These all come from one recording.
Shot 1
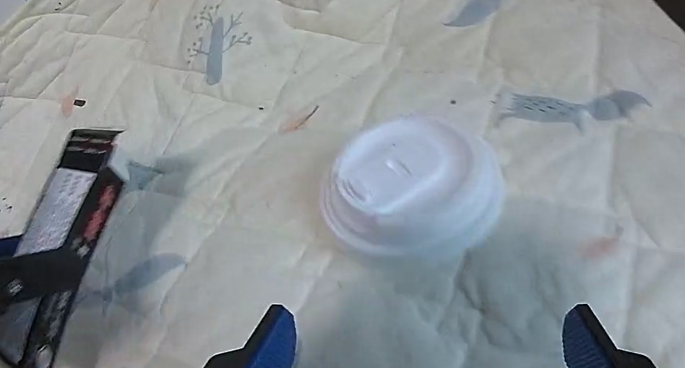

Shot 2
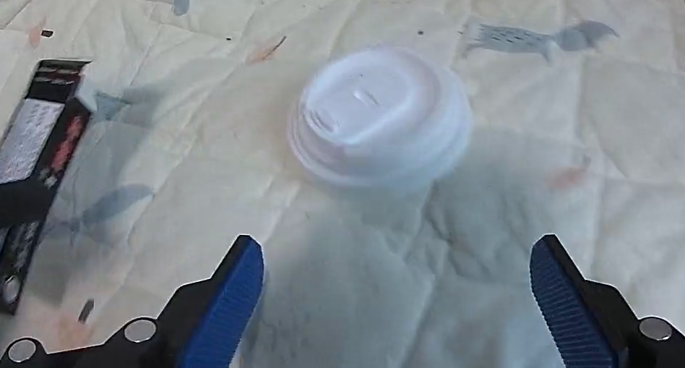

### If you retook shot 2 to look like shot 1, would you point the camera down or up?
up

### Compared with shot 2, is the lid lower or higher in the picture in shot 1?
lower

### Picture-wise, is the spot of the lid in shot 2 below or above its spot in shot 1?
above

